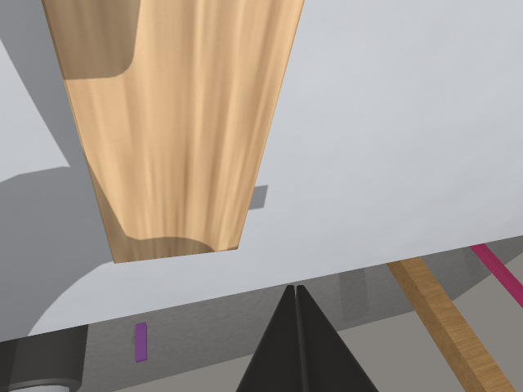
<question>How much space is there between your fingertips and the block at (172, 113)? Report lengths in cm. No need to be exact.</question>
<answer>About 9 cm straight-line.</answer>
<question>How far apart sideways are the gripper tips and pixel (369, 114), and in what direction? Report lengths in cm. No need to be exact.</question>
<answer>5 cm to the right to line up with pixel (369, 114).</answer>
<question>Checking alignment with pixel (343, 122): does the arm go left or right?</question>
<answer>Right, as far as I can tell.</answer>
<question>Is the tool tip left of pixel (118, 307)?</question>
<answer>No</answer>
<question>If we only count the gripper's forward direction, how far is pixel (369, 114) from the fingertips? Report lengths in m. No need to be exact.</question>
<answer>Roughly 0.08 m.</answer>
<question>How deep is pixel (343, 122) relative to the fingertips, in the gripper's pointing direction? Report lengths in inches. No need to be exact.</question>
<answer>3 in along the approach axis.</answer>
